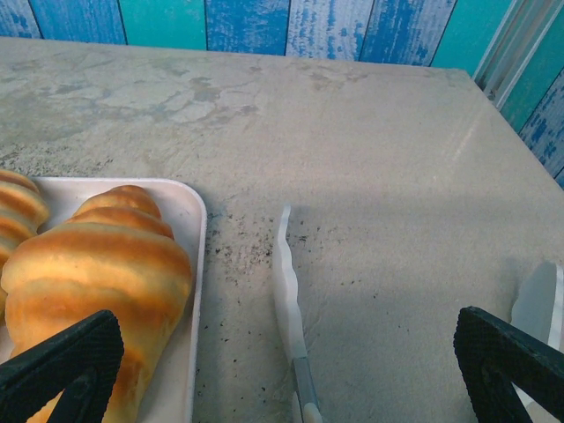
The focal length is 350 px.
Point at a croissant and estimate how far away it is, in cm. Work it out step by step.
Location: (115, 259)
Edge pixels: (31, 238), (168, 338)
Span in pixels = √((168 − 31)² + (338 − 238)²) = 170 px
Actual span ≈ 7.3 cm
Depth = focal length × actual span / span in pixels = 350 × 7.3 / 170 = 15.0 cm
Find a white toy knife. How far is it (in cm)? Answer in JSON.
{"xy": [304, 401], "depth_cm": 13.9}
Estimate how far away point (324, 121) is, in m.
0.319
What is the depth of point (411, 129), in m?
0.325
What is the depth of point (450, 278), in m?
0.215
